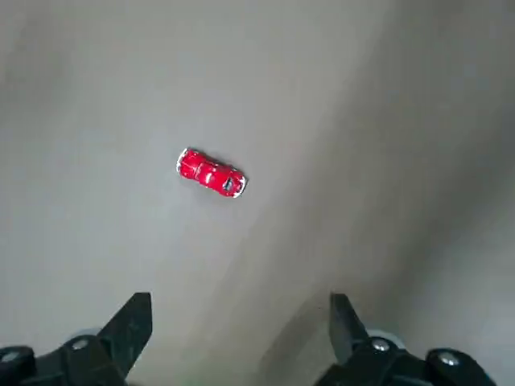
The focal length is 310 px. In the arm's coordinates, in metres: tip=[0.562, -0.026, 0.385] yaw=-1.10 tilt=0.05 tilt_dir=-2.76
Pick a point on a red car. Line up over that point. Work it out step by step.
Red car: at (219, 177)
Where the gripper would land: (258, 187)
Offset right in the image ≈ -0.063 m
Offset up in the image ≈ 0.022 m
Image right, in the arm's axes = (cos(yaw), sin(yaw)) = (cos(-1.10), sin(-1.10)) = (0.454, -0.891)
Image up, in the arm's axes = (-sin(yaw), cos(yaw)) = (0.891, 0.454)
Move = offset right × image right + offset up × image up = -0.063 × (0.454, -0.891) + 0.022 × (0.891, 0.454) = (-0.009, 0.066) m
Goal = tip + move = (0.562, -0.026) + (-0.009, 0.066) = (0.553, 0.040) m
Length of the move = √((-0.009)² + 0.066²) = 0.067 m
Already lined up (within 0.02 m)? 0.067 ≥ 0.02, so no
